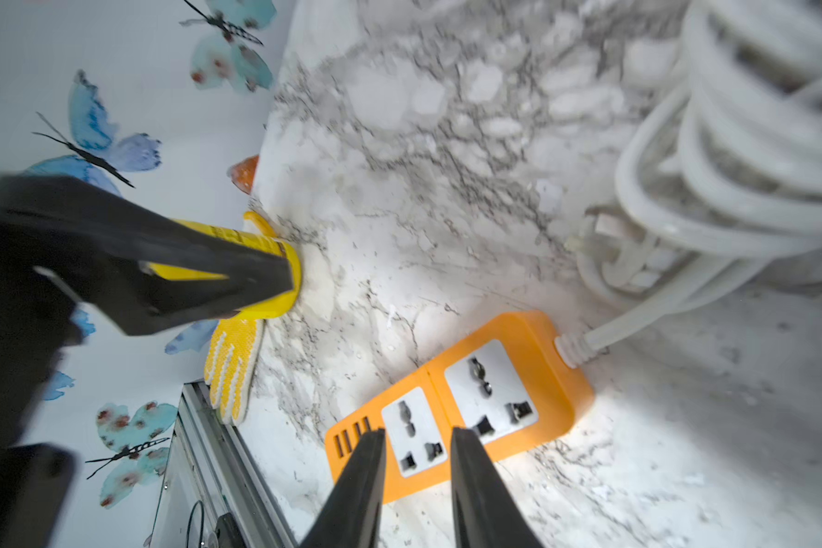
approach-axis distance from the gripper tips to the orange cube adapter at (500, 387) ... 3.7 cm
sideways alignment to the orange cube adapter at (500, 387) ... right 3.8 cm
